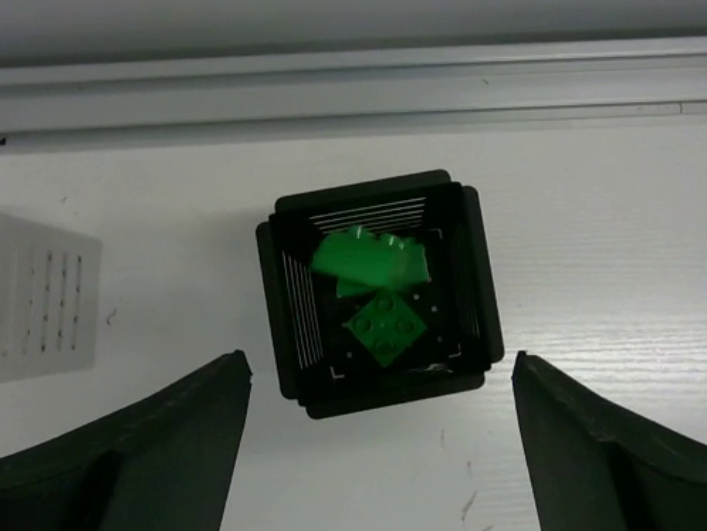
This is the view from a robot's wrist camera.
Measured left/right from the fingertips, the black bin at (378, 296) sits 6 millimetres left.
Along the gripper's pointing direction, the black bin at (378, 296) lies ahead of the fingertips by 109 millimetres.
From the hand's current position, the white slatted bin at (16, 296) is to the left.
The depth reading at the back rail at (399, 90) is 341 millimetres.
